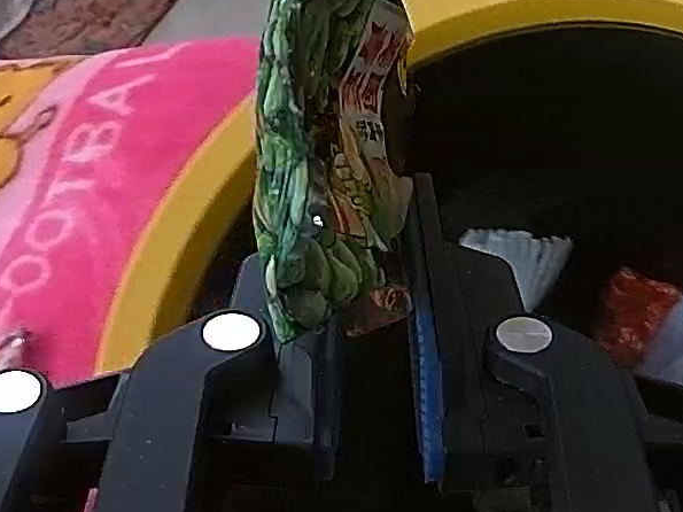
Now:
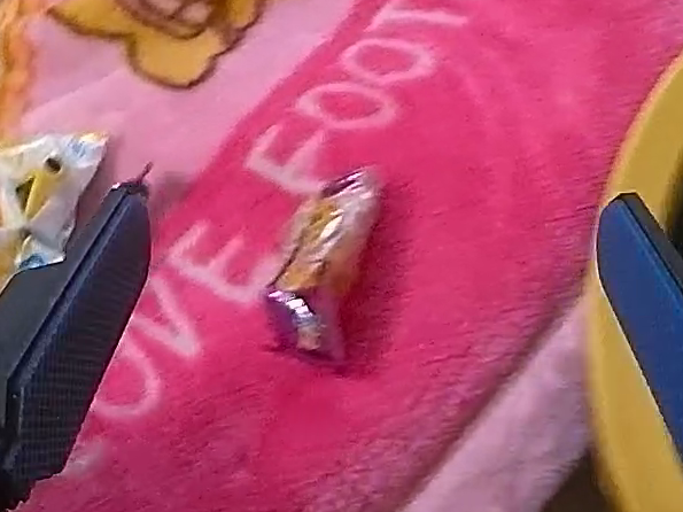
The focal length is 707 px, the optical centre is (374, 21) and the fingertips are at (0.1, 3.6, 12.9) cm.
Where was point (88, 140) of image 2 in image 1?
out of view
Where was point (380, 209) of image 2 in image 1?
[27, 352]
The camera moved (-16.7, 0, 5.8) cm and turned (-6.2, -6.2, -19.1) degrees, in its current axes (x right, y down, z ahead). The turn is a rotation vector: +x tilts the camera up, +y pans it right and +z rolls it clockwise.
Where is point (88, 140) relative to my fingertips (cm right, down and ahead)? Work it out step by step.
Match in image 1: out of view, so can't triangulate
Depth by eye ≈ 32.1 cm
Right of the camera ≈ -13.9 cm
Down from the camera ≈ 5.8 cm
Offset = (right, down, depth) - fingertips = (-13.9, 5.8, 32.1) - (0.1, 3.6, 12.9) = (-14.0, 2.2, 19.2) cm
If I closed now, would that point be between the fingertips? no
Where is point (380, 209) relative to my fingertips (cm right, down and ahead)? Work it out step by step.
Match in image 1: (27, 352)
Lens distortion: too large to triangulate
Depth by eye ≈ 25.3 cm
Right of the camera ≈ 0.2 cm
Down from the camera ≈ 6.9 cm
Offset = (right, down, depth) - fingertips = (0.2, 6.9, 25.3) - (0.1, 3.6, 12.9) = (0.1, 3.3, 12.4) cm
If I closed now, would that point be between the fingertips? no
